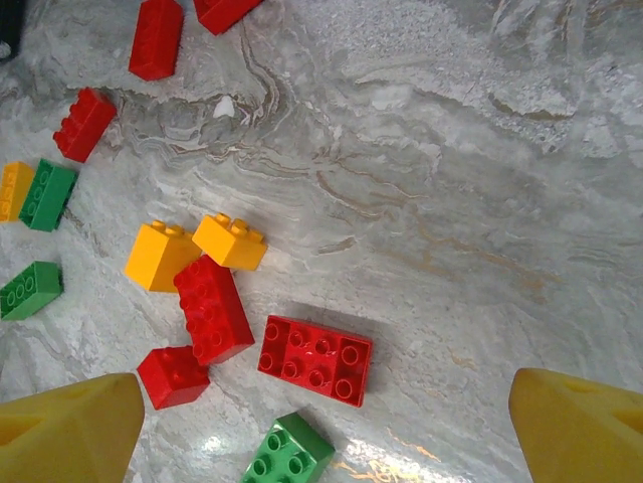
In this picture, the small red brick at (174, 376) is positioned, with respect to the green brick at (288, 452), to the left.
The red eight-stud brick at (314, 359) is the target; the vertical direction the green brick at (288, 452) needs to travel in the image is up.
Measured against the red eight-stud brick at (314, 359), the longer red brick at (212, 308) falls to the left in the image.
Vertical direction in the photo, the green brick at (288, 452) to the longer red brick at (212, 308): up.
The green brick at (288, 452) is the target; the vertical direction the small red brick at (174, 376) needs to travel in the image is down.
